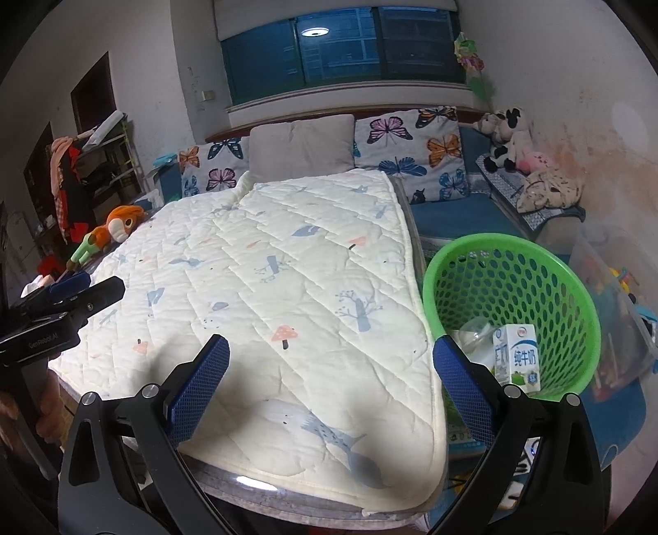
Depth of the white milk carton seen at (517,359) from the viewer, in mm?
Its depth is about 267 millimetres.

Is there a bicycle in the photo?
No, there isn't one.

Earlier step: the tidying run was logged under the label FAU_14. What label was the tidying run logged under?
FAU_14

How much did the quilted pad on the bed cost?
I can't tell its cost from the photo.

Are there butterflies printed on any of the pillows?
Yes, there are pillows with colourful butterflies printed on them.

